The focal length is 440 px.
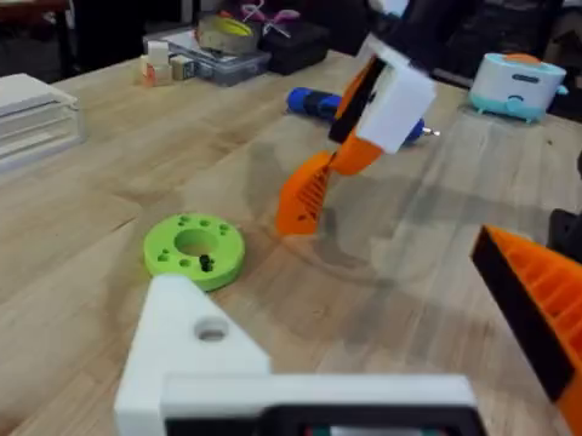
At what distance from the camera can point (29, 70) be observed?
268.5cm

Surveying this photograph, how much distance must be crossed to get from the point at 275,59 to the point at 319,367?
621 millimetres

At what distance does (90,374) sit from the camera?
293mm

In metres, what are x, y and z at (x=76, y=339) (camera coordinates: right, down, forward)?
(-0.155, 0.088, 0.312)

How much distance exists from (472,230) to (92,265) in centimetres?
39.8

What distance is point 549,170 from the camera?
0.668 metres

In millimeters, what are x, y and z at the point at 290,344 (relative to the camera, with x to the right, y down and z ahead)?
(-1, 98, 341)

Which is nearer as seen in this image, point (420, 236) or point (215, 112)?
point (420, 236)

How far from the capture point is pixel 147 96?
0.660m

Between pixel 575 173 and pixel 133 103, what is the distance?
0.655 meters

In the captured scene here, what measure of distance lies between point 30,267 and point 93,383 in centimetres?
13.1

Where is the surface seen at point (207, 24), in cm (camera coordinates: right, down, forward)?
(-14.3, -33.2, 75.5)

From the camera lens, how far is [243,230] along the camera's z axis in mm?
441

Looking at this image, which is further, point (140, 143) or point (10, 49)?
point (10, 49)

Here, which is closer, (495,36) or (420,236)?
(420,236)

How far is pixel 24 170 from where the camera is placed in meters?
0.465

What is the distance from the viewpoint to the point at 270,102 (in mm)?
709

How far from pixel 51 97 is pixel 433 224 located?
461 mm

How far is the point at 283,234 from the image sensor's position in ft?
1.468

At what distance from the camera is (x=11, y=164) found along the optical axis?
1.506ft

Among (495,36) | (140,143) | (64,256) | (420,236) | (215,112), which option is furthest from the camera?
(495,36)

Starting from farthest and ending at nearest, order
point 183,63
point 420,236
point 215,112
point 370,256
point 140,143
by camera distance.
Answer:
point 183,63 → point 215,112 → point 140,143 → point 420,236 → point 370,256

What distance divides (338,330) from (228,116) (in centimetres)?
39.4
